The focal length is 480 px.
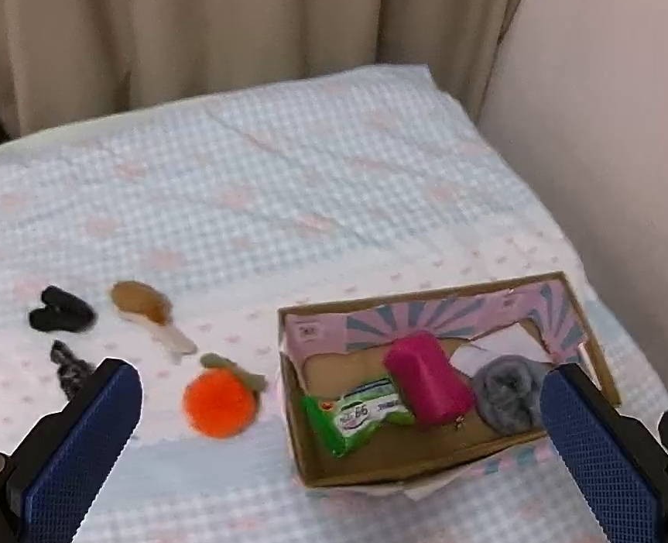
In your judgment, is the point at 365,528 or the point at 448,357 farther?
the point at 448,357

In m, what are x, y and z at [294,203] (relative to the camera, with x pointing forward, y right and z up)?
(0.681, -0.057, 0.098)

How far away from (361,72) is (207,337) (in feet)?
1.822

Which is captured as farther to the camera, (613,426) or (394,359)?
(394,359)

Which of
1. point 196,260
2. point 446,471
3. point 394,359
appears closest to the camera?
point 446,471

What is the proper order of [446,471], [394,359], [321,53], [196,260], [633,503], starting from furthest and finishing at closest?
[321,53] > [196,260] > [394,359] > [446,471] > [633,503]

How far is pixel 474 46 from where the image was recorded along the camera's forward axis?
886 mm

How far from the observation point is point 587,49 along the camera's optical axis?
64.4cm

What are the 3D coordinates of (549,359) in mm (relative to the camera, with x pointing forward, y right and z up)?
(518, 253, -107)

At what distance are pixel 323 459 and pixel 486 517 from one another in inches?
7.36

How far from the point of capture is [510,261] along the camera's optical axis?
643 mm

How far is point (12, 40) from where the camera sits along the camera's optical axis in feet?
1.897

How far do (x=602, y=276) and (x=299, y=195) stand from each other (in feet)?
1.809

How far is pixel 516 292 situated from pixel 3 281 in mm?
697

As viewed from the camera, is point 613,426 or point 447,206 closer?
point 613,426

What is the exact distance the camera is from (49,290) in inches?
21.66

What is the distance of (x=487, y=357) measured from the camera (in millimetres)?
535

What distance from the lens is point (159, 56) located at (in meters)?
0.747

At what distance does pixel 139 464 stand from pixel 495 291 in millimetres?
437

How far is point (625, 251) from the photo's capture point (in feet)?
2.276

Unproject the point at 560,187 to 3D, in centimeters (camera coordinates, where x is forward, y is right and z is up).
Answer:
(82.5, 43.0, 15.4)

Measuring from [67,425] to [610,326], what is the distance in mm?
678

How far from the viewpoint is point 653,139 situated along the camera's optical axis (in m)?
0.571
